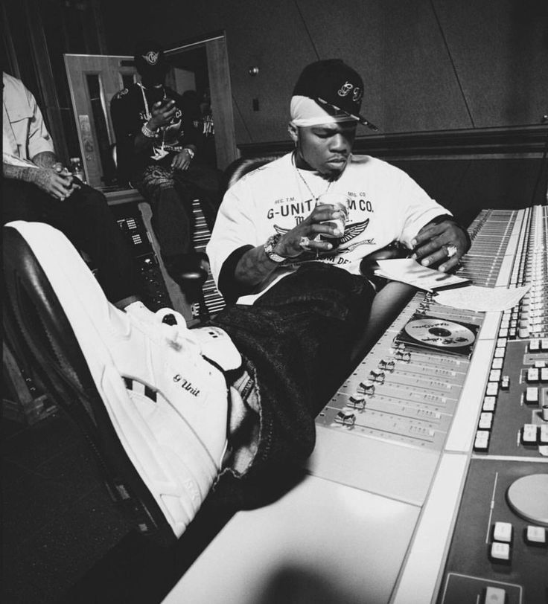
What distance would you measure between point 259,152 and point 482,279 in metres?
2.99

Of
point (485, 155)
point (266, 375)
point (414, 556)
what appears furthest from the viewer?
point (485, 155)

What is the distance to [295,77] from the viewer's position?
3420mm

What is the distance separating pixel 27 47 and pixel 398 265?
463cm

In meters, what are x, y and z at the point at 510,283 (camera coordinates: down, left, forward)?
(-0.05, -0.60, 1.13)

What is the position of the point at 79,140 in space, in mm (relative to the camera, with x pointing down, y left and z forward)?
(-1638, 1969, 4496)

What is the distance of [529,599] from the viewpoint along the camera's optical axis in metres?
0.36

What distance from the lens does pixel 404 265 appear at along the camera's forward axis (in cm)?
135

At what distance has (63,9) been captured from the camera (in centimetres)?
453

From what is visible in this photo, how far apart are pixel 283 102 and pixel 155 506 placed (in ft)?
11.5

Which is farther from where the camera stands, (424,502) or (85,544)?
(85,544)

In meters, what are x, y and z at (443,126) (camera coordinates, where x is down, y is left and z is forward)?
(-1.14, -1.10, 2.89)

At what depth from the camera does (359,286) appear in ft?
3.90

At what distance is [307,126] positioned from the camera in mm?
1472

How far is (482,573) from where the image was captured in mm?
394

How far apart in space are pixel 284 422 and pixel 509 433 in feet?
0.95

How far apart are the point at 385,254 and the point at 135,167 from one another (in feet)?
7.37

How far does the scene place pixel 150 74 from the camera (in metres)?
3.29

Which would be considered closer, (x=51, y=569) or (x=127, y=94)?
(x=51, y=569)

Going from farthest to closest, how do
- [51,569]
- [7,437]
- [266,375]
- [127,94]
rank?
1. [127,94]
2. [7,437]
3. [51,569]
4. [266,375]

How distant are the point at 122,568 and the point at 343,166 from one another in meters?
1.39

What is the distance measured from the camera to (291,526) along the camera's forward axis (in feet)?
1.61

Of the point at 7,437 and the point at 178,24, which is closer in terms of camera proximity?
the point at 7,437
